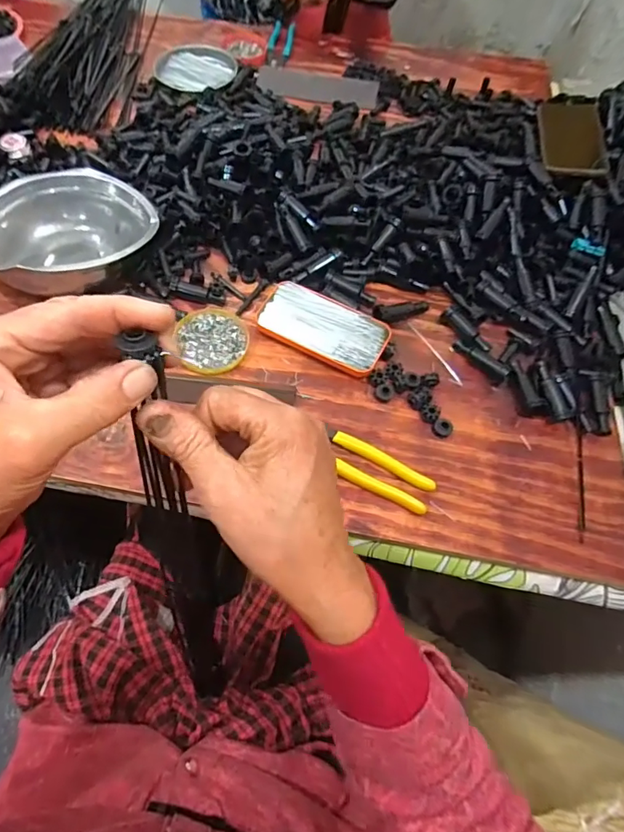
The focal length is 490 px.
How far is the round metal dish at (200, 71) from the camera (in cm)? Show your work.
Edge pixels: (154, 68), (238, 68)
Physical span ≈ 14.2 cm
Span in pixels = 238 − 154 = 84 px
Depth = focal length × physical span ÷ span in pixels = 490 × 14.2 ÷ 84 = 82.8 cm
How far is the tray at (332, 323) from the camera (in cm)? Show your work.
Edge pixels: (265, 302), (381, 355)
Physical span ≈ 14.5 cm
Span in pixels = √((381 − 265)² + (355 − 302)²) = 128 px
Depth = focal length × physical span ÷ span in pixels = 490 × 14.5 ÷ 128 = 55.5 cm
